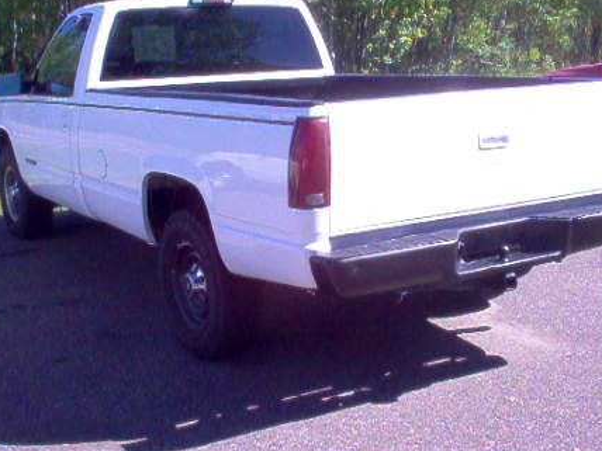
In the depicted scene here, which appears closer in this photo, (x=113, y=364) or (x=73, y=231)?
(x=113, y=364)

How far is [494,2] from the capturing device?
67.6ft

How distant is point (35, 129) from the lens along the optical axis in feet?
22.9

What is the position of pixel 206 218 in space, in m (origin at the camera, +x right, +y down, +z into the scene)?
(-0.51, -0.04, 4.94)

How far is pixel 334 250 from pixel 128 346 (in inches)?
73.5

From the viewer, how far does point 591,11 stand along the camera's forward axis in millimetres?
27606

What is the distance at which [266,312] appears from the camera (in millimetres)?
6029

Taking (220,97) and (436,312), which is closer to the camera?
(220,97)

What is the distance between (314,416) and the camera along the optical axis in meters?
4.37

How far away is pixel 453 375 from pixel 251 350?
45.9 inches

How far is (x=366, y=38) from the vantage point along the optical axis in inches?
653

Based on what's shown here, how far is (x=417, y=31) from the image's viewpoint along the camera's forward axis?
16.3 metres

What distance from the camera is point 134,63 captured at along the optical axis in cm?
632

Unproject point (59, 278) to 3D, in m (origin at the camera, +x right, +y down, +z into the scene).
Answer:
(-1.81, 0.40, 6.84)

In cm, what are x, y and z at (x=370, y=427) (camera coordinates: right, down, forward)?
(32, 93, 421)

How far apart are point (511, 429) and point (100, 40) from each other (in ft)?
12.3

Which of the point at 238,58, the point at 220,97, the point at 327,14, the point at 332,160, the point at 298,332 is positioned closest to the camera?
the point at 332,160

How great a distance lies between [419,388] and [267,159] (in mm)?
1469

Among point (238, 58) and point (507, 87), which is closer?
point (507, 87)

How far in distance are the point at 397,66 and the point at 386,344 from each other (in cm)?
1423

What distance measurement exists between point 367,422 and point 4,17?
27427 mm

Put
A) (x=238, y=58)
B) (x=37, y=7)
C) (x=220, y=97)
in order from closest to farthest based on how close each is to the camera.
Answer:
1. (x=220, y=97)
2. (x=238, y=58)
3. (x=37, y=7)

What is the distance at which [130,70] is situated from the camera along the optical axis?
6.30 meters
